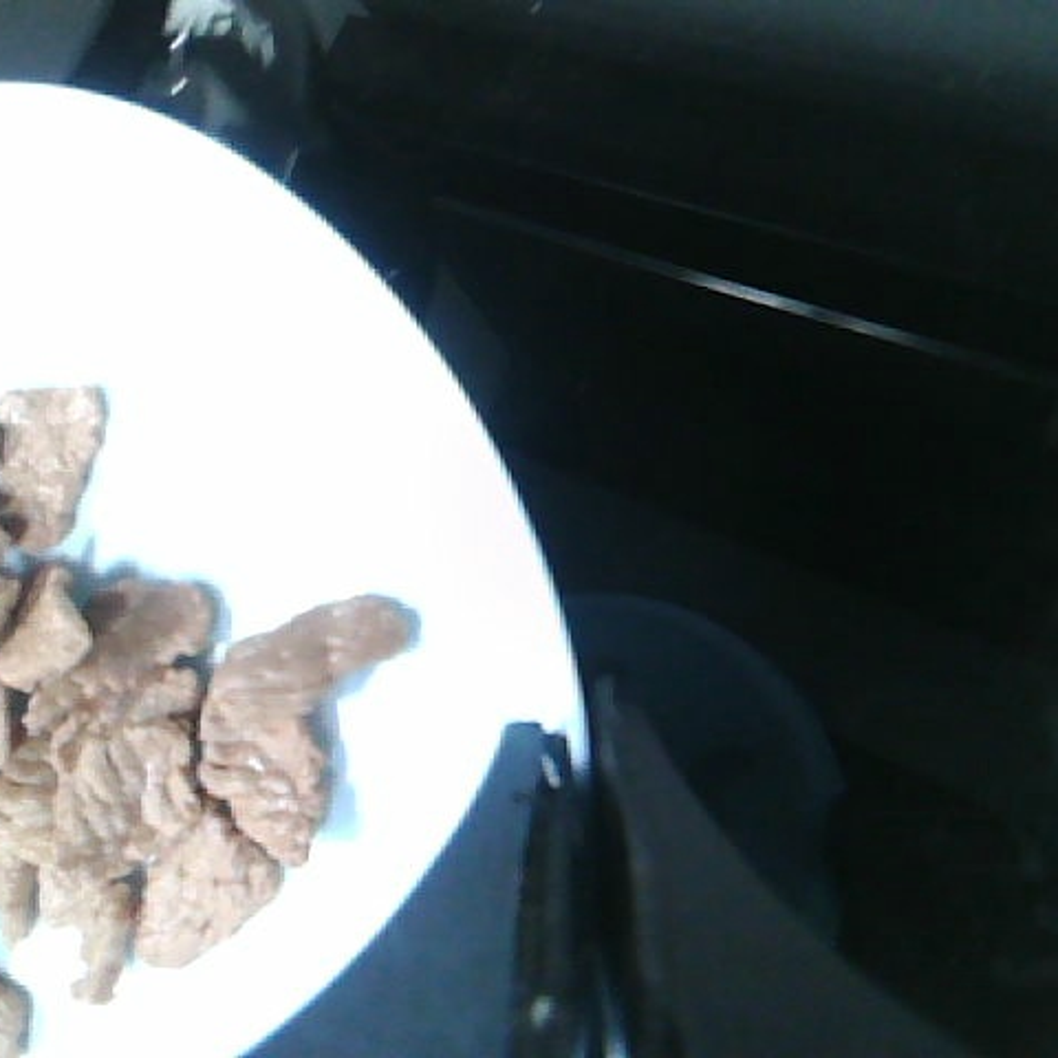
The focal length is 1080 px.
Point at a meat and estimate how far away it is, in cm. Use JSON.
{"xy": [54, 428], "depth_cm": 14.5}
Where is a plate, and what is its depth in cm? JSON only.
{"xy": [60, 236], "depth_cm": 13.4}
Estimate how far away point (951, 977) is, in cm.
22.1
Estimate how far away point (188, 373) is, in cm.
13.5
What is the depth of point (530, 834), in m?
0.088
